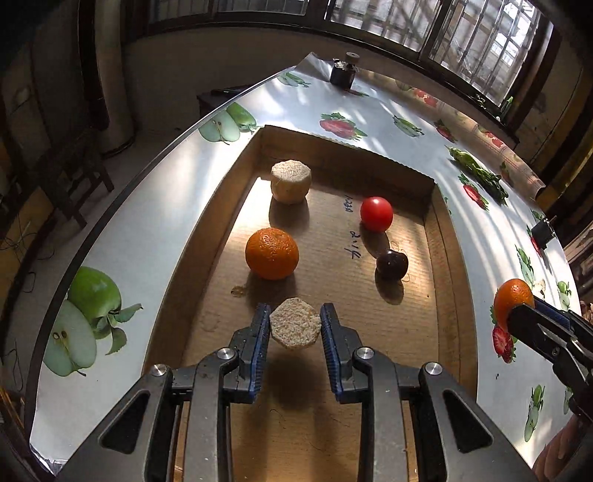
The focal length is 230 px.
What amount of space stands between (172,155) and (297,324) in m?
0.179

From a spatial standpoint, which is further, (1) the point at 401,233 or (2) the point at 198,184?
(1) the point at 401,233

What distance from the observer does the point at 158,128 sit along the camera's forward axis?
136.1 cm

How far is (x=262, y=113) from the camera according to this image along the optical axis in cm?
27.2

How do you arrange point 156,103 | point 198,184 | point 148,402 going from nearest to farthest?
point 148,402 < point 198,184 < point 156,103

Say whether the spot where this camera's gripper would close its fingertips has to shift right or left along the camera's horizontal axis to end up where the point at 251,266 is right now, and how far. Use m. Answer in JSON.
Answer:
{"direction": "left", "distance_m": 0.027}

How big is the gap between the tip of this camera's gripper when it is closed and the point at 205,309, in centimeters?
5.9

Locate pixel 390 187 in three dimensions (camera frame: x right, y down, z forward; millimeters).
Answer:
(105, -70, 231)

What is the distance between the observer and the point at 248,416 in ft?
0.351

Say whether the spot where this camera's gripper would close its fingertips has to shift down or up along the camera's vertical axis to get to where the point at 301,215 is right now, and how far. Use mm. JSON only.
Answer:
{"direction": "up", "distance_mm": 64}

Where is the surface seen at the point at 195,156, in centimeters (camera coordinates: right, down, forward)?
(-9.6, -8.9, 18.9)

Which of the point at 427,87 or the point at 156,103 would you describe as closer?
the point at 427,87

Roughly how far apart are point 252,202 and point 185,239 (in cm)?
6.5

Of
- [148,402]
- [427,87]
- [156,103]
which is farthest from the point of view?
[156,103]

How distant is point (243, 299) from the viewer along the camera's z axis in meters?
0.146

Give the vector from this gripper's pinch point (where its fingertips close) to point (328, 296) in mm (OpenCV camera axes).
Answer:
(24, -2, 27)

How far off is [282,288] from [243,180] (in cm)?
10.1

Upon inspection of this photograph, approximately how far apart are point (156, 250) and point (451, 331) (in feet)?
0.786

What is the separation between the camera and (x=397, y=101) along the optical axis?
457mm

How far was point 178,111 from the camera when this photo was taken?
48.39 inches

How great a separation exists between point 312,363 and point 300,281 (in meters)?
0.057

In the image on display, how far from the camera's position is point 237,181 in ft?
0.584

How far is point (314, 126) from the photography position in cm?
29.1

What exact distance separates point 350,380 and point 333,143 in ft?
0.673

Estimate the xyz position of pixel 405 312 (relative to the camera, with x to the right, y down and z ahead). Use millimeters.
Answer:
(87, 49, 162)

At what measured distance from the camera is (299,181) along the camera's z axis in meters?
0.173

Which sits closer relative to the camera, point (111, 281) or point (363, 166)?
point (111, 281)
